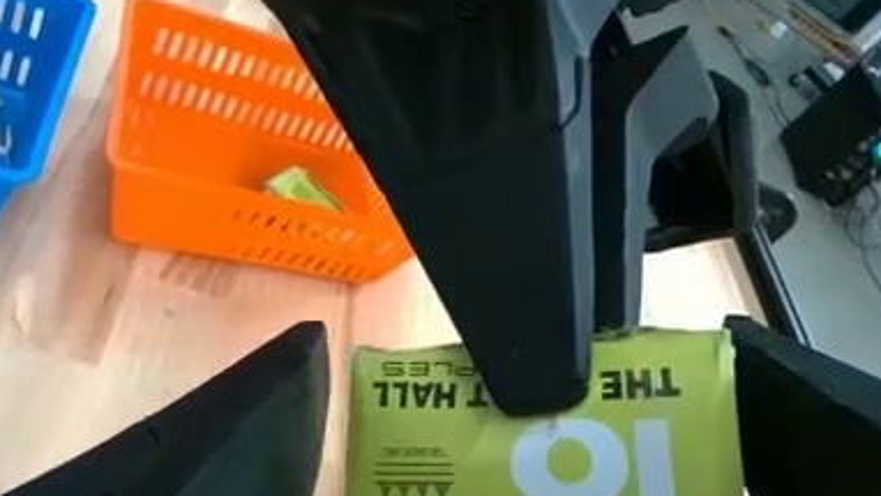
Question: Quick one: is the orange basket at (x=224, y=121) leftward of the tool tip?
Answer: yes

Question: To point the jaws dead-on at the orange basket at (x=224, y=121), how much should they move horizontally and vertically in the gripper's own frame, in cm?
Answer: left by 13.6; down by 2.7

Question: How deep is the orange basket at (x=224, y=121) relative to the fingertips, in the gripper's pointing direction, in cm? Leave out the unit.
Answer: 28.6

